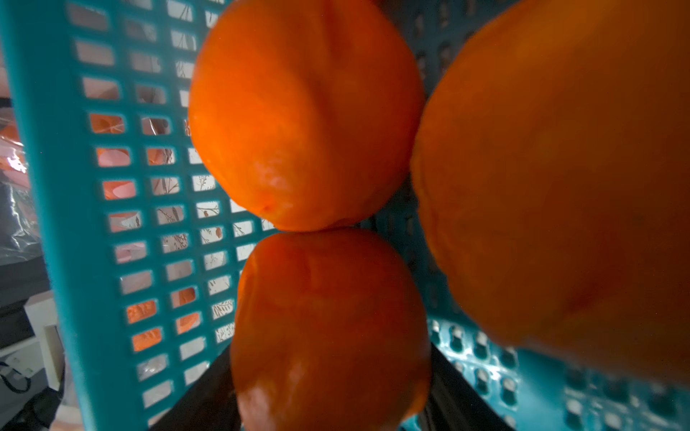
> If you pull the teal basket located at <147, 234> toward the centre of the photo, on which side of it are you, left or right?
Right
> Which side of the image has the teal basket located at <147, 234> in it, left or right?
Left
